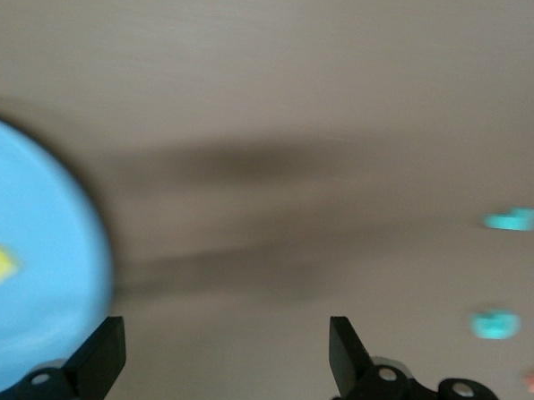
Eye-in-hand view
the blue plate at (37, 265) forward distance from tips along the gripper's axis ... 6.5 cm
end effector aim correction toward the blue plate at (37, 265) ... Left 13.1 cm, up 0.8 cm
